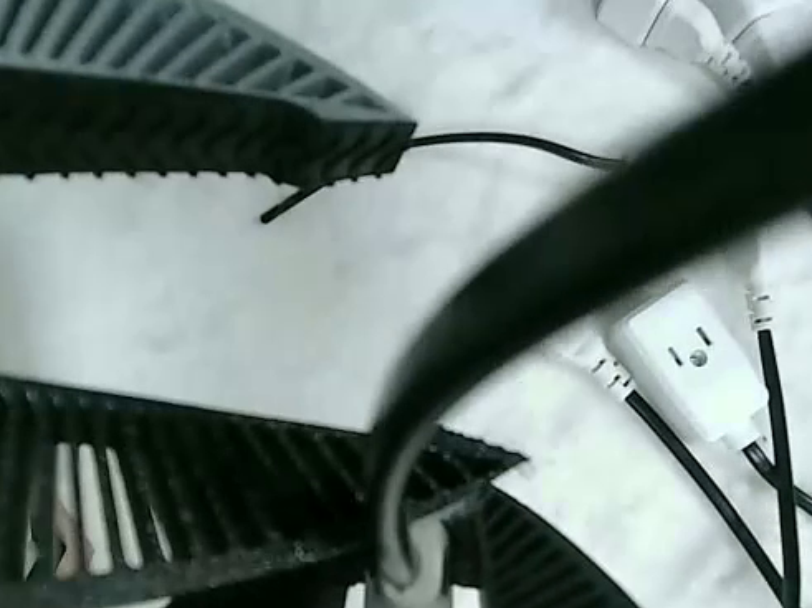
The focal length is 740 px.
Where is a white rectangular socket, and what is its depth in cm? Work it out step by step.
Location: (677, 347)
Endpoints: (646, 306), (742, 444)
Apparent size = √((742 − 646)² + (444 − 306)²) = 168 px
Physical size ≈ 5.5 cm
Depth = focal length × physical size ÷ apparent size = 740 × 5.5 ÷ 168 = 24.2 cm
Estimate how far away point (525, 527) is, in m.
0.120
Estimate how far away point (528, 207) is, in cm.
26.7
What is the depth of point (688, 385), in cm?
23.6
